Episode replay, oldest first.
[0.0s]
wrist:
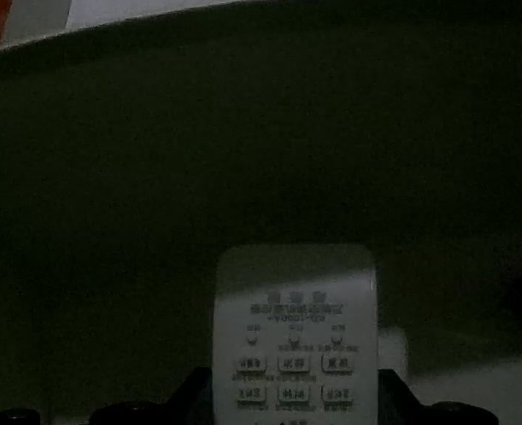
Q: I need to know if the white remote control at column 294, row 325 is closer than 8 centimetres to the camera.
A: No.
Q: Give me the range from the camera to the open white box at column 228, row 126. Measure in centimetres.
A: 13.7 centimetres.
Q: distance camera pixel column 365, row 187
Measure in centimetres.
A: 16.4 centimetres.
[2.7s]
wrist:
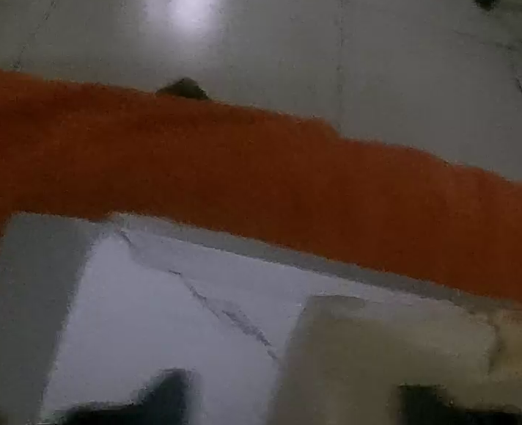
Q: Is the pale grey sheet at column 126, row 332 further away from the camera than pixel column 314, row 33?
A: No.
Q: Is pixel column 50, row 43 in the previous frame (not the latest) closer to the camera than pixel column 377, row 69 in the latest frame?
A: Yes.
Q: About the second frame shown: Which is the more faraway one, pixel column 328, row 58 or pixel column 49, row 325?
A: Pixel column 328, row 58.
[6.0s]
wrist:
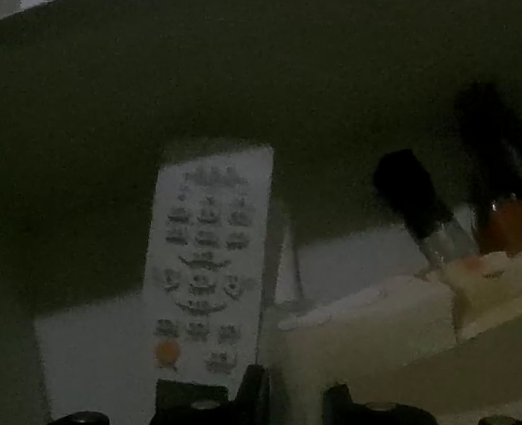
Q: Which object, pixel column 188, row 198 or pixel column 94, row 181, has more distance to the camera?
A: Pixel column 94, row 181.
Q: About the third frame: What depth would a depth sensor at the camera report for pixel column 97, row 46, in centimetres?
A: 19.2 centimetres.
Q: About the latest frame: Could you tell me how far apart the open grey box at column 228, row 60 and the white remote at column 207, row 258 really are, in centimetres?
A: 7.8 centimetres.
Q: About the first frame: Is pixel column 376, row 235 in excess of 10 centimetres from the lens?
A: Yes.
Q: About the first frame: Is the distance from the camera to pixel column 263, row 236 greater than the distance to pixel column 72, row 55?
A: Yes.
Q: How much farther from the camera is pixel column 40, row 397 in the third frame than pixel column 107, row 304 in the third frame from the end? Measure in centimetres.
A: 3.0 centimetres.
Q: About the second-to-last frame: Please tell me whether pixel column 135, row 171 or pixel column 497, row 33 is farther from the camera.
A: Pixel column 497, row 33.
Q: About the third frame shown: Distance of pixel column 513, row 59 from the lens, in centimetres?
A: 23.5 centimetres.
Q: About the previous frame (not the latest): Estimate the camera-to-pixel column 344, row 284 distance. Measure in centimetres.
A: 23.6 centimetres.
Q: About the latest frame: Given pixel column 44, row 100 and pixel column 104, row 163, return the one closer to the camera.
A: Pixel column 44, row 100.
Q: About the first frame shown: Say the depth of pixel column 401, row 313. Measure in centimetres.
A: 17.9 centimetres.
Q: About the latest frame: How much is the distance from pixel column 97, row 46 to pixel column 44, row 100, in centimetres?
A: 3.3 centimetres.
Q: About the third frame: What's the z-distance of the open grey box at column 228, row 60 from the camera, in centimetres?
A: 21.2 centimetres.
